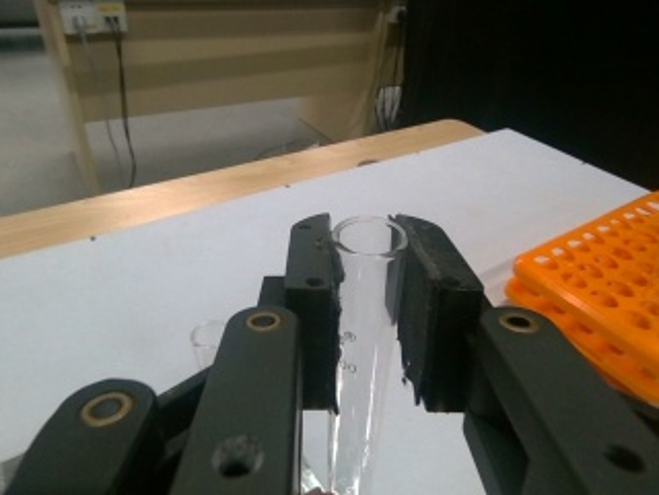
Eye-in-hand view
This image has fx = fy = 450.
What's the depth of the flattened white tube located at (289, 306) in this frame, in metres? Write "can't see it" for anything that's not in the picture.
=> can't see it
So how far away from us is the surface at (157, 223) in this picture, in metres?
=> 0.411 m
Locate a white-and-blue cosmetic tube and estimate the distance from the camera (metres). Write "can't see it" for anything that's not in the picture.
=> can't see it
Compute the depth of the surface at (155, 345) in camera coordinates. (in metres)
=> 0.298 m
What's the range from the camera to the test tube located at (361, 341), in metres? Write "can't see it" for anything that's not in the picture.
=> 0.099 m
